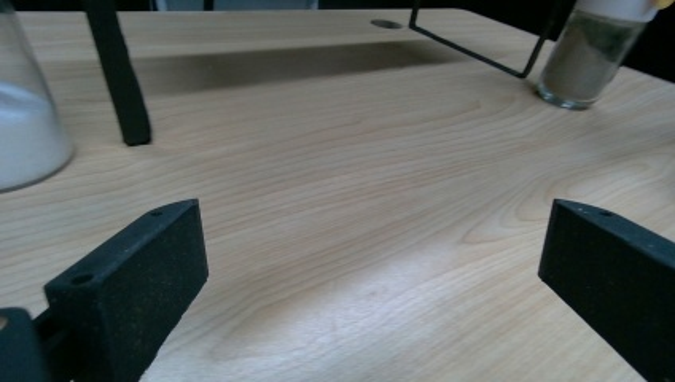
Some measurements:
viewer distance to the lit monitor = no lit monitor visible
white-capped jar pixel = 585,54
